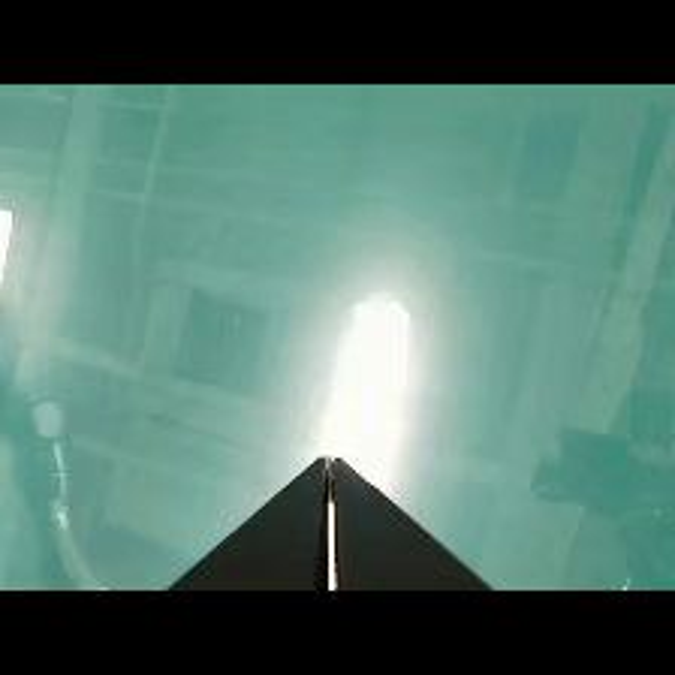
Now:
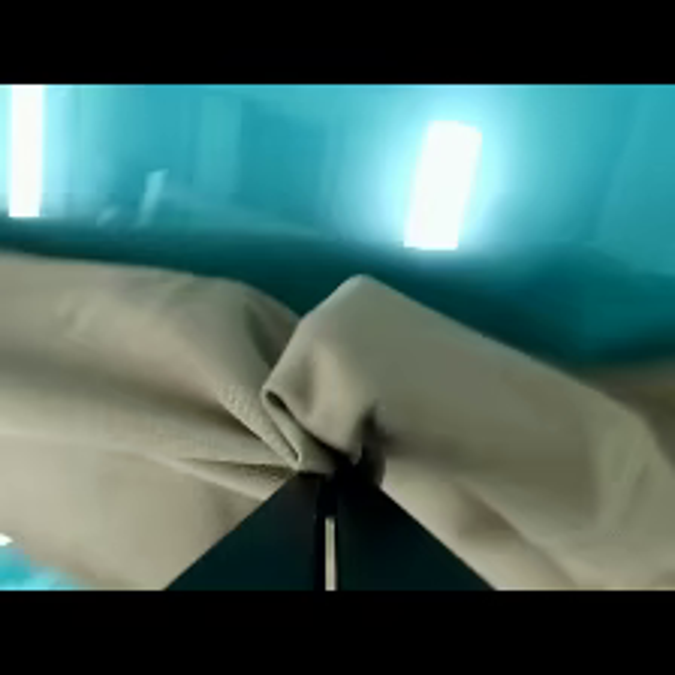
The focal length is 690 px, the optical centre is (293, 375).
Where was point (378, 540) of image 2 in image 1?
on the gripper
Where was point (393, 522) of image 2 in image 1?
on the gripper
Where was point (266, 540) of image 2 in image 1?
on the gripper
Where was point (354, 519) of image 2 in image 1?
on the gripper
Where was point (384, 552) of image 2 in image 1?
on the gripper
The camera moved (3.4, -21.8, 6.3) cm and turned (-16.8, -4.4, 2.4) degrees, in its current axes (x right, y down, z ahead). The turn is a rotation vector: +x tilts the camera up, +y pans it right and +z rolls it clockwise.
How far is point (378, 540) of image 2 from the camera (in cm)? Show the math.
Same point in image 1: it moves with the camera, so can't triangulate
Depth by eye ≈ 11.9 cm
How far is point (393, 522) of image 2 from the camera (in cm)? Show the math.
Same point in image 1: it moves with the camera, so can't triangulate
Depth by eye ≈ 12.6 cm
